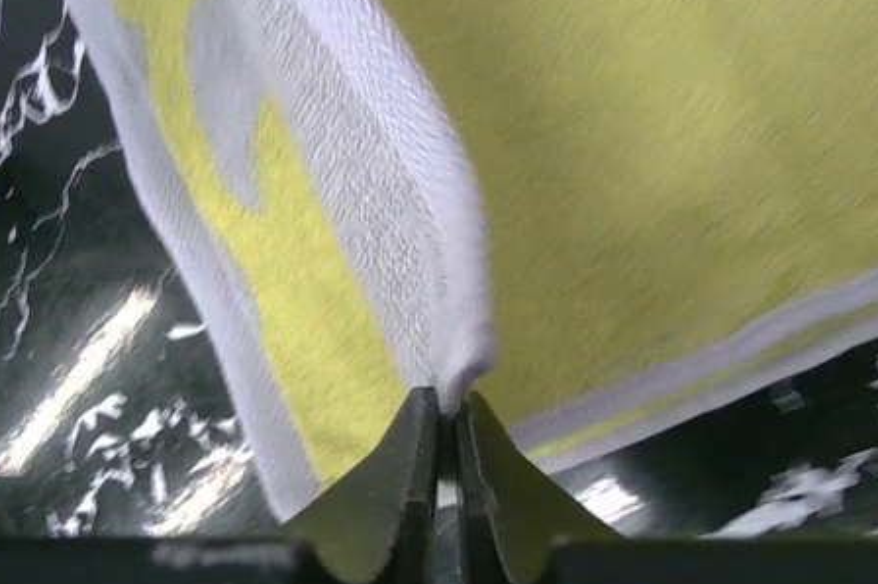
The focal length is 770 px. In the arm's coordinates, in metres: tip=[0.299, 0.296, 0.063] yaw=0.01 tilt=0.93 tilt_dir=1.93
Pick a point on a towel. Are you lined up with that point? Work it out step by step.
Towel: at (749, 73)
Where the gripper would land, going straight down: (445, 408)
Offset right in the image ≈ 0.053 m
Offset up in the image ≈ 0.071 m
Image right, in the arm's axes = (cos(yaw), sin(yaw)) = (cos(0.01), sin(0.01)) = (1.000, 0.010)
Image up, in the arm's axes = (-sin(yaw), cos(yaw)) = (-0.010, 1.000)
Move = offset right × image right + offset up × image up = 0.053 × (1.000, 0.010) + 0.071 × (-0.010, 1.000) = (0.052, 0.072) m
New position = tip + move = (0.299, 0.296) + (0.052, 0.072) = (0.351, 0.368) m
Length of the move = √(0.052² + 0.072²) = 0.089 m
Lined up (within 0.02 m)? 0.089 ≥ 0.02, so no
